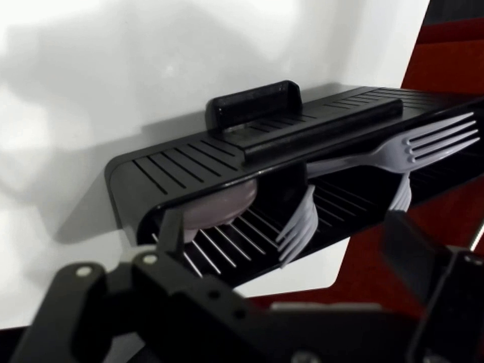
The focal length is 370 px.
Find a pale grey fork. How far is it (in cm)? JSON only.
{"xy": [418, 146], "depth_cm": 23.2}
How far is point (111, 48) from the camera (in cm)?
25.0
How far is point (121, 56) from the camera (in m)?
0.254
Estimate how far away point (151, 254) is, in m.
0.119
